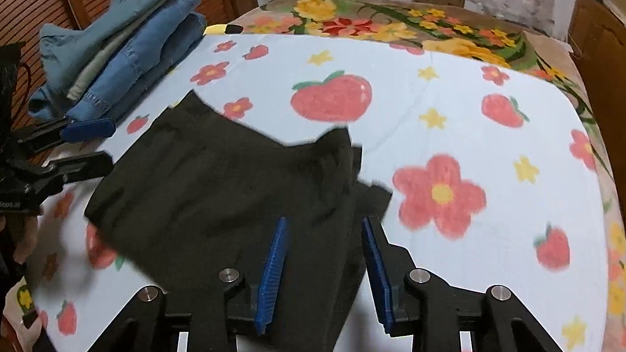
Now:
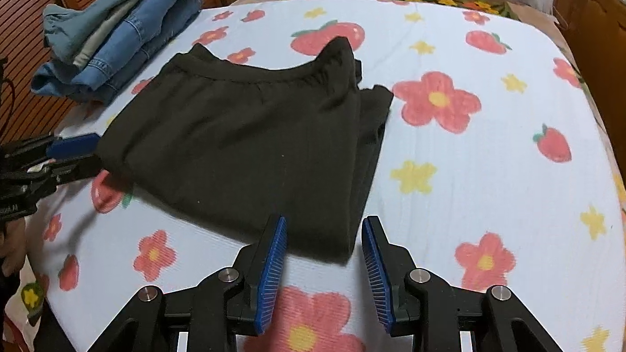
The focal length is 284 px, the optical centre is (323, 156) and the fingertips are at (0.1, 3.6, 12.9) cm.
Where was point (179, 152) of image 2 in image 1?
[165, 232]
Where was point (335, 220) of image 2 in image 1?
[313, 343]
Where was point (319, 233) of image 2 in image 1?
[298, 349]
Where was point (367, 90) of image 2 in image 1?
[364, 189]
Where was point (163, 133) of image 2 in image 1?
[150, 204]
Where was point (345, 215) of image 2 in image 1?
[322, 343]
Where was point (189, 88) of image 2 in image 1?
[180, 153]
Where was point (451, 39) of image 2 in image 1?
[466, 106]
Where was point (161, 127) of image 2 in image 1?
[149, 198]
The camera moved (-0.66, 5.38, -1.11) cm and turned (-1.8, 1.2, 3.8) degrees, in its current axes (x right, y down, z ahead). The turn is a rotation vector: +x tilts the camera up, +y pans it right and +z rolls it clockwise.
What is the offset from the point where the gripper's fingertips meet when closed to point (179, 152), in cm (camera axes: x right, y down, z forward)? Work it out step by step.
In image 1: (165, 232)
Lens distortion: too large to triangulate
Estimated depth ≈ 17.8 cm
Right of the camera ≈ -10.0 cm
Down from the camera ≈ -0.3 cm
From the fingertips = (right, down, depth) − fingertips = (-10.0, -0.3, 17.8) − (0.1, 3.6, 12.9) = (-10.1, -3.9, 4.9) cm
Between the fingers? no
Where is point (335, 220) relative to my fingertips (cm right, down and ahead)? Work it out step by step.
In image 1: (313, 343)
Lens distortion: too large to triangulate
Estimated depth ≈ 13.3 cm
Right of the camera = (x − centre x) × depth / focal length = (335 − 323) × 13.3 / 284 = 0.6 cm
Down from the camera = (y − centre y) × depth / focal length = (220 − 156) × 13.3 / 284 = 3.0 cm
From the fingertips = (right, down, depth) − fingertips = (0.6, 3.0, 13.3) − (0.1, 3.6, 12.9) = (0.5, -0.6, 0.4) cm
Between the fingers? maybe
